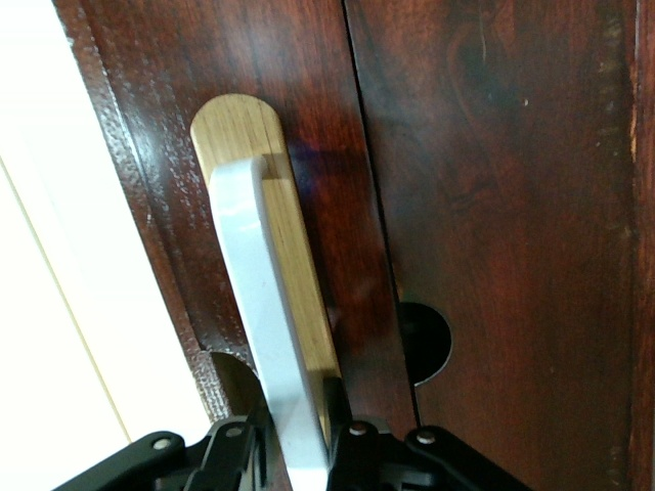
Input: Calculate the distance from the strip at (247, 127) to the handle at (261, 308). In cm, please. Leave out the unit.
Output: 5.8
Input: How much distance separates the camera from point (119, 93)? In cm, please. Leave out the unit.
Output: 14.0
Input: From the camera's point of view, is the handle at (261, 308) or point (308, 298) farther away?
Output: point (308, 298)
Input: Find the distance between the strip at (247, 127) and the camera. In cm, please. Leave out the unit.
Output: 12.8
Input: Which is farther from the spot the photo was taken from, point (415, 471) or point (90, 89)?
Output: point (90, 89)
Input: So how far away from us is point (616, 203) in this picture? In cm, please. Leave out the unit.
Output: 15.5
Input: I want to know how far point (426, 128) is from the camera. In cm, please. Leave out the unit.
Output: 14.5
Input: How far does the camera sit from point (386, 372)? In cm, please. Leave out the unit.
Output: 17.5
